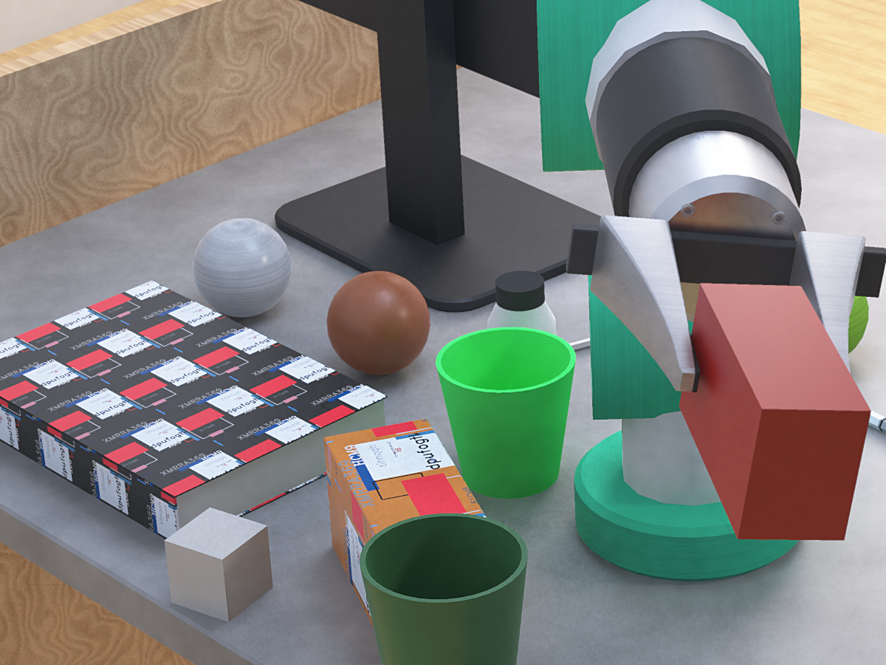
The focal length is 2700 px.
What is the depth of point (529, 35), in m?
1.773
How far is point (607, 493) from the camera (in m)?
1.527
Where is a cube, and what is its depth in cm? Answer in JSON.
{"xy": [218, 564], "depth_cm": 147.7}
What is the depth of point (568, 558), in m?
1.533
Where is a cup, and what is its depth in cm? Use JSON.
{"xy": [507, 423], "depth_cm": 156.2}
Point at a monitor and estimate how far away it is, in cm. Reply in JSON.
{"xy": [424, 160], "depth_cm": 186.9}
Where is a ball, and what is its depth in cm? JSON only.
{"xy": [241, 267], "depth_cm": 178.6}
